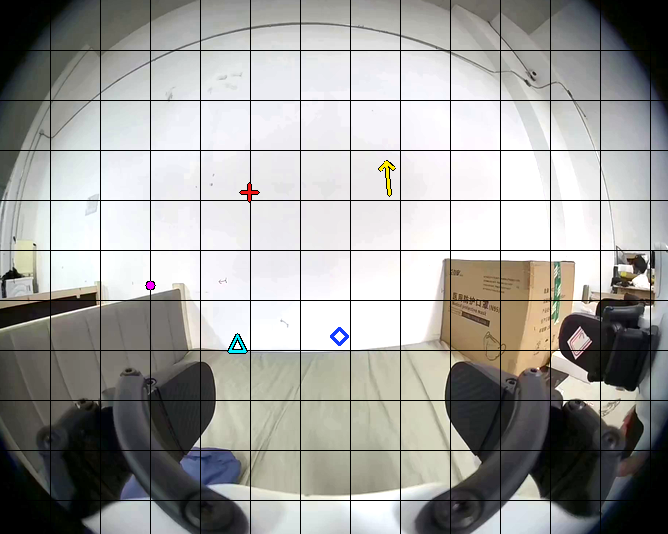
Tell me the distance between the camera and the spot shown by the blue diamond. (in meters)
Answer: I'd estimate 1.079 m.
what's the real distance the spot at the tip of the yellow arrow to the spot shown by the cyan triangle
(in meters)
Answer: That's roughly 1.328 m.
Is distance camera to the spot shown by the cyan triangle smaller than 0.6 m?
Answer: no
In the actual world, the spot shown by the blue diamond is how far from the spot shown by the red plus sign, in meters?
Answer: Somewhere around 0.921 m.
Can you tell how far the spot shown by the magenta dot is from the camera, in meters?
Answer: Close to 0.950 m.
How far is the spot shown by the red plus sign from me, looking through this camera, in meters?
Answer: It's about 1.007 m away.
